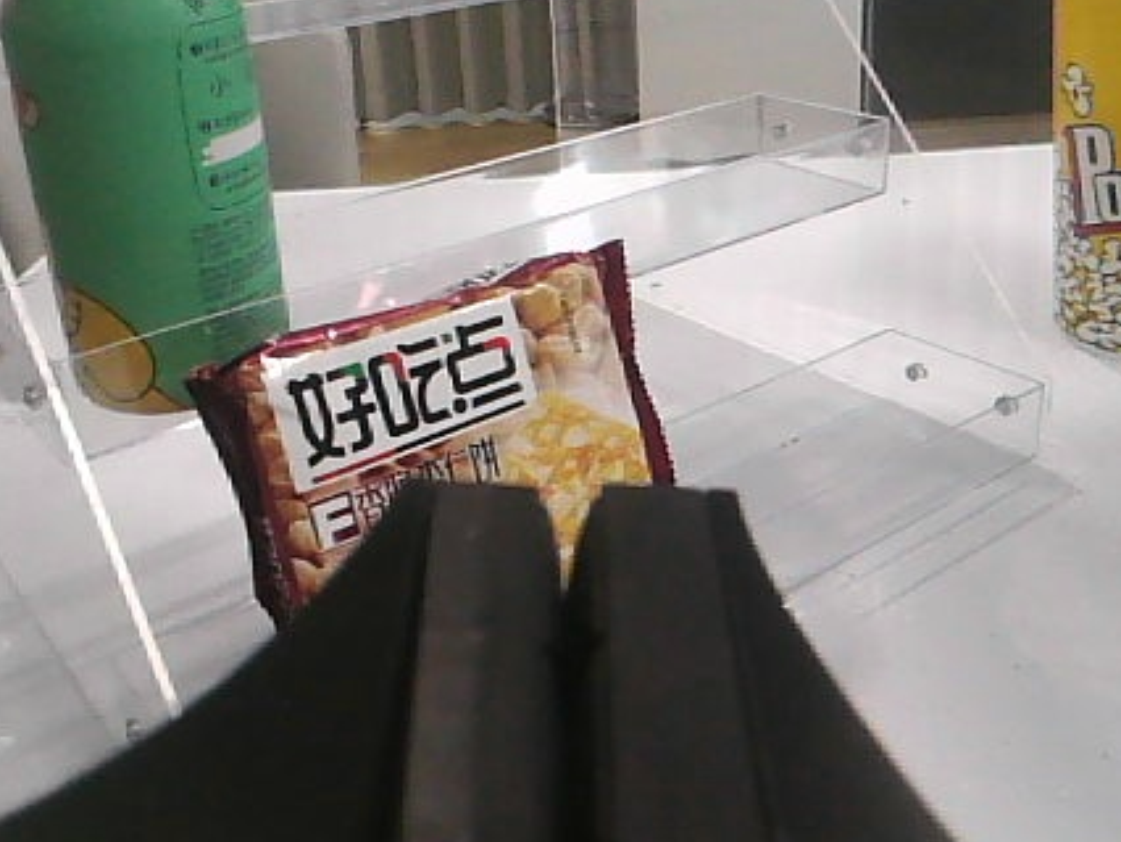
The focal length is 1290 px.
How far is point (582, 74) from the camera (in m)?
0.628
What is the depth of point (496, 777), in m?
0.077
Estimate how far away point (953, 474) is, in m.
0.515
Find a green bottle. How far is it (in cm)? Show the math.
Location: (122, 6)
Edge pixels: (12, 77), (244, 29)
Size in the image = sqrt((244 - 12)**2 + (77 - 29)**2) = 237 px
True size ~ 6.3 cm
Depth = focal length * true size / size in the image = 1290 * 6.3 / 237 = 34.3 cm
